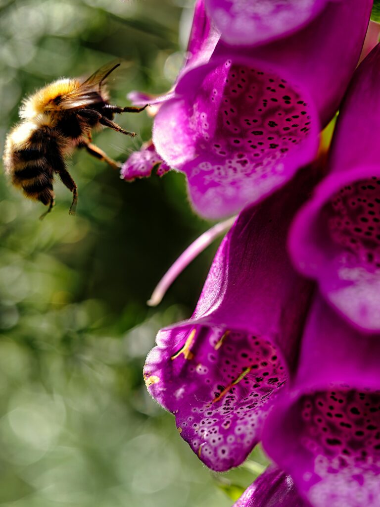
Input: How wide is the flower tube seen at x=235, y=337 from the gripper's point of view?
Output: 2.0 cm
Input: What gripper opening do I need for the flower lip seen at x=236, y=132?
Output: 2.2 cm
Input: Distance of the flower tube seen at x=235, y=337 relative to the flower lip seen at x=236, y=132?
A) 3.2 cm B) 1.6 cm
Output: A
